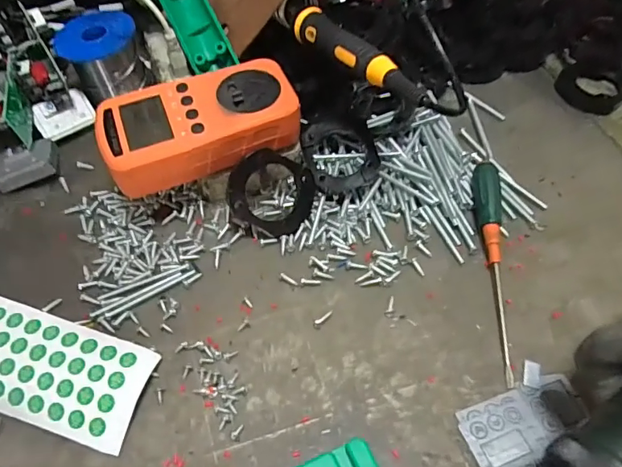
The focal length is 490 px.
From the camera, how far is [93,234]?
0.333 m

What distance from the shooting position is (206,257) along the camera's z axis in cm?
32.7

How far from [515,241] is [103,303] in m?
0.274

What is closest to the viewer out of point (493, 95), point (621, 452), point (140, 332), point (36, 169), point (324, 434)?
point (621, 452)

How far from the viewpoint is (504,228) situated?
0.341 metres

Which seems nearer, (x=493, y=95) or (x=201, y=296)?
(x=201, y=296)

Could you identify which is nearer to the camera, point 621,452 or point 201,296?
point 621,452

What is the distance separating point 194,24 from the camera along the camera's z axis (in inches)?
14.42

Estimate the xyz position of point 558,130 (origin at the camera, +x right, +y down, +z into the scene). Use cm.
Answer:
(18.7, -7.8, 38.7)

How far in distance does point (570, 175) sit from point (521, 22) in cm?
13.6

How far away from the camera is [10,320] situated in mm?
287

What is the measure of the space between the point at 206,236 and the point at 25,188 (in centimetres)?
14.9

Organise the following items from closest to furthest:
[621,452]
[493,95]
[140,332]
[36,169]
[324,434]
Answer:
[621,452] < [324,434] < [140,332] < [36,169] < [493,95]

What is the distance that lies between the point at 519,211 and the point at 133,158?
257 mm

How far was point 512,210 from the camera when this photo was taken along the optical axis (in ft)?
1.136

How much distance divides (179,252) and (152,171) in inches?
2.35

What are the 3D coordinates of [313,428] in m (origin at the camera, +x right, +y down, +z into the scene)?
(0.001, 0.105, 0.265)

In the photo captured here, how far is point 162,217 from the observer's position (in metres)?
0.342

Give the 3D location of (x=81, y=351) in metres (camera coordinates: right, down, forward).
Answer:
(-0.134, 0.069, 0.278)

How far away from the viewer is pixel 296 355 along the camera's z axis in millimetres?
288

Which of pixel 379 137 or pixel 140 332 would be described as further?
pixel 379 137

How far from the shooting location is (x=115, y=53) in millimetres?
369

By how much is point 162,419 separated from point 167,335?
0.049 metres
